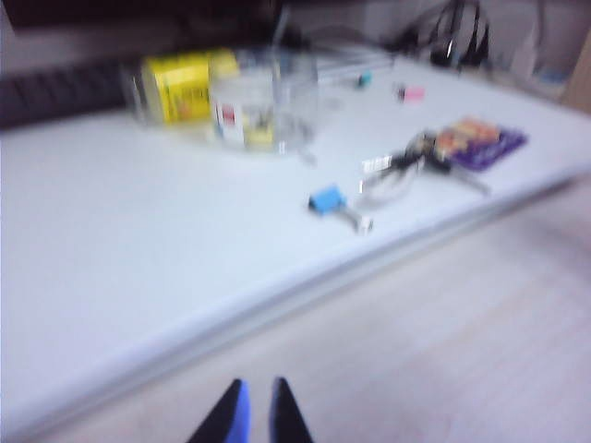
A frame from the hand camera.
<question>Estimate the distance between the camera and the box at (269,111).</question>
<answer>0.356 meters.</answer>
<question>What's the z-distance of the surface at (186,388) from the camera?</question>
<answer>0.251 meters.</answer>
<question>Along the viewing direction, how far away is the surface at (396,186)?</question>
<answer>0.332 meters.</answer>
<question>If I'm looking through this camera, how far away is the surface at (43,65)?</question>
<answer>0.504 meters.</answer>
<question>Quick one: the surface at (86,389) or the surface at (55,102), which is farther out from the camera?</question>
<answer>The surface at (55,102).</answer>
<question>How far is it from the box at (269,111) over to the surface at (86,389)?</question>
<answer>0.246 meters.</answer>
<question>how far apart the surface at (226,110) and the surface at (253,92)</question>
<answer>0.031 meters.</answer>
<question>Can you tell how far the surface at (253,92) is from the camera?</question>
<answer>0.347 meters.</answer>
